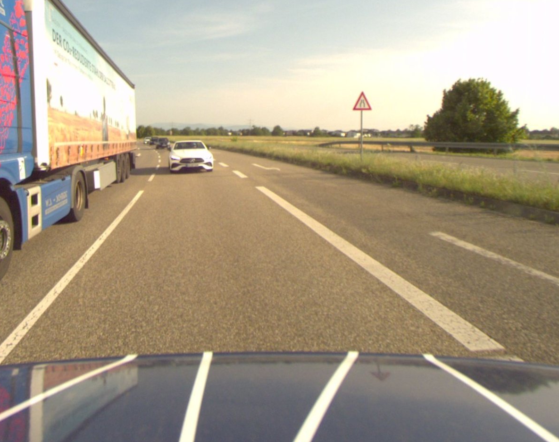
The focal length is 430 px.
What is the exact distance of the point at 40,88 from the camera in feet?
18.1

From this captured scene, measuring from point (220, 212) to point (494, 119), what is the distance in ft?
92.1

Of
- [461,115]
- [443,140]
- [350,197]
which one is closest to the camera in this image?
[350,197]

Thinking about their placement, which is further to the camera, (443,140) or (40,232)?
(443,140)

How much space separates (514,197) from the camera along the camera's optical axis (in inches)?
366

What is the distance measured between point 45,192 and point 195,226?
283 cm

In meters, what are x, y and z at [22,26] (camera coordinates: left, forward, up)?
(3.58, 5.15, 2.66)

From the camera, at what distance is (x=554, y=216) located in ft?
26.2

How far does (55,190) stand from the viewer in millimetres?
6384

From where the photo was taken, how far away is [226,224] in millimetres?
8295

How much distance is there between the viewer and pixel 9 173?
4.73 meters

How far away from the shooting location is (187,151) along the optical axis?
18343 mm

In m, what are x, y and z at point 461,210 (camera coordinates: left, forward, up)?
(-3.58, 9.56, 0.29)

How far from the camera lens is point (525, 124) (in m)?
32.2

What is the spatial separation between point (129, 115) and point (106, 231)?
965 cm

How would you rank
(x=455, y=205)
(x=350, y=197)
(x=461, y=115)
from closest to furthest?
(x=455, y=205)
(x=350, y=197)
(x=461, y=115)

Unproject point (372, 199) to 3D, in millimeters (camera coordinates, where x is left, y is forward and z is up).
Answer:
(-2194, 11178, 585)

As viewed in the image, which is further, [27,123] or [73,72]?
[73,72]

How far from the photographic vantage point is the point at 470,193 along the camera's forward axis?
388 inches

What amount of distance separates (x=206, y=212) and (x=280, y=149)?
19.8 metres

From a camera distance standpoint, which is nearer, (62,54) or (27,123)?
(27,123)

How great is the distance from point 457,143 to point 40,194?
31047 mm

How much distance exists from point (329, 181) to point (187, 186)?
15.8 ft
